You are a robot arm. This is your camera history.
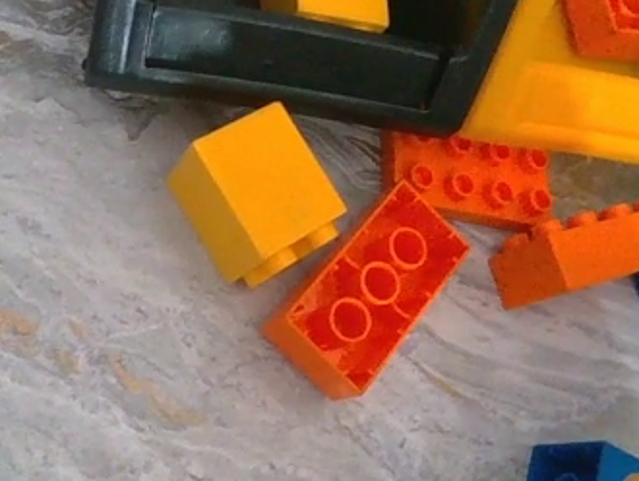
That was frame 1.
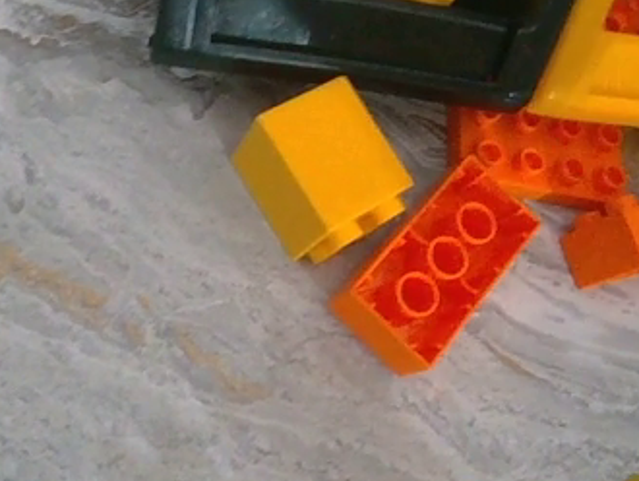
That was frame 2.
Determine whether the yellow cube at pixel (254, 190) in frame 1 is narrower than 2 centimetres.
nope
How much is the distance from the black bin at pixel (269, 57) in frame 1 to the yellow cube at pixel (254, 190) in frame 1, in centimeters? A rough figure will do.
4 centimetres
